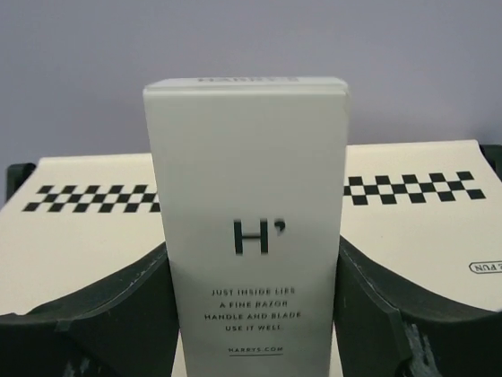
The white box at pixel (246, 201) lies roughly 4.6 cm from the fingertips.
